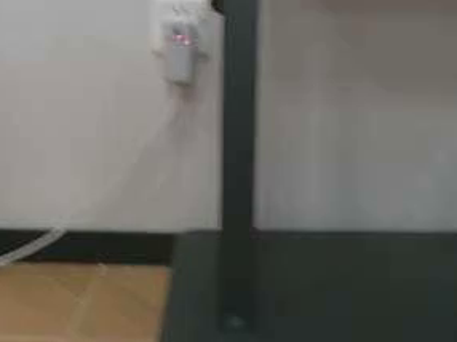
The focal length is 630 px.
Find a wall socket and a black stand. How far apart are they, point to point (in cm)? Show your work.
Wall socket: at (170, 7), depth ≈ 89.4 cm
Black stand: at (280, 318), depth ≈ 73.5 cm
Difference across the image ≈ 45.1 cm
Depth difference = 89.4 - 73.5 = 15.9 cm
Straight-line distance = √(difference across the image² + depth difference²) = √(45.1² + 15.9²) = 47.8 cm
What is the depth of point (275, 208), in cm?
101.9
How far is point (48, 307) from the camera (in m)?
0.899
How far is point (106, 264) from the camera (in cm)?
103.0
